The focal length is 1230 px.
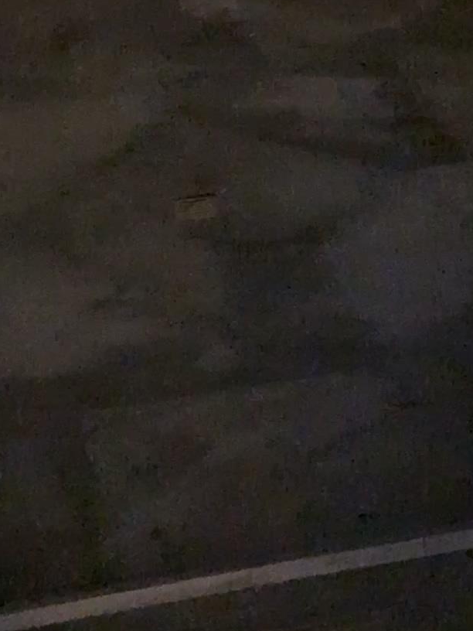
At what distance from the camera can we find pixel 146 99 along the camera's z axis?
191 inches

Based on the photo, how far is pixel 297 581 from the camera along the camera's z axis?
2625mm

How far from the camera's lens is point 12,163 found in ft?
14.8

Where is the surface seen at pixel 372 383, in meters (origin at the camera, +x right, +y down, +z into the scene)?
(0.37, 0.18, 3.40)

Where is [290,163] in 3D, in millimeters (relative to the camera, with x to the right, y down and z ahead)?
(197, -542, 4373)

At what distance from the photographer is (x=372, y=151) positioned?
173 inches

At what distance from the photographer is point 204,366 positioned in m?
3.50

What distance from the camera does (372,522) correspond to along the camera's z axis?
9.63ft

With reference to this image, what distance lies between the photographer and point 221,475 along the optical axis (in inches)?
124

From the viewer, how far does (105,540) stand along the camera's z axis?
2.97 meters

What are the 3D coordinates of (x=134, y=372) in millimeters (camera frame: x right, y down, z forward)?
(-288, 158, 3497)

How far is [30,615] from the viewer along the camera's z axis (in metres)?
2.53
